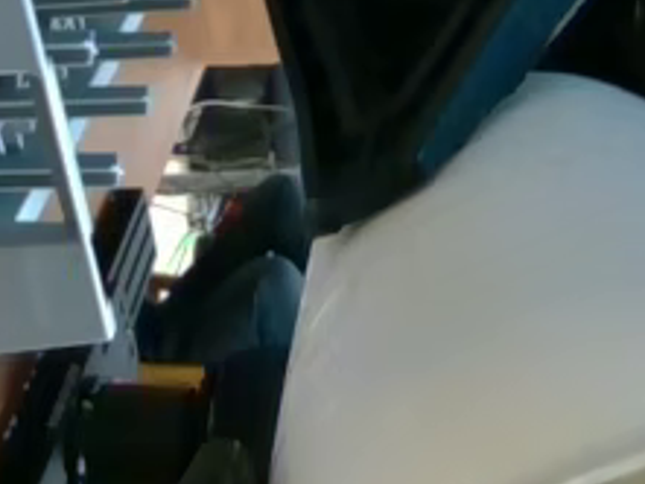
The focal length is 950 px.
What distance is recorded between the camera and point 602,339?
0.208 ft

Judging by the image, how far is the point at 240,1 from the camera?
36.43 inches

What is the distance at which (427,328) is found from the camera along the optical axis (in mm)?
74

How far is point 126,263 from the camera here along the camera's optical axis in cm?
61.9

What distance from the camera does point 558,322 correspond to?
0.219ft

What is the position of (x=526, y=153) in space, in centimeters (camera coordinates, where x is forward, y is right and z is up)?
(9.3, 2.0, 0.9)

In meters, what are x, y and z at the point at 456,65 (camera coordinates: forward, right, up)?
(0.106, 0.015, 0.020)

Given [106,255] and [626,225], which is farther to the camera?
[106,255]

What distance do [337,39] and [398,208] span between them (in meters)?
0.044

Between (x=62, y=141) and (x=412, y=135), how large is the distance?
0.203 metres

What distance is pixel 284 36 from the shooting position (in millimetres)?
136

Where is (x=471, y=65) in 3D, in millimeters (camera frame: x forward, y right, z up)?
(103, 16, 19)

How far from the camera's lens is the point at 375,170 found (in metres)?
0.104

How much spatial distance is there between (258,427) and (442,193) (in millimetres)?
381

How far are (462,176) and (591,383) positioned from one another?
0.122ft

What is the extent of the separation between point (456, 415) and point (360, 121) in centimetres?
5.7

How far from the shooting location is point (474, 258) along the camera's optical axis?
0.261 ft

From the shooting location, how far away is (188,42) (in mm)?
888

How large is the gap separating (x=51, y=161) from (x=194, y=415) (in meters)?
0.227
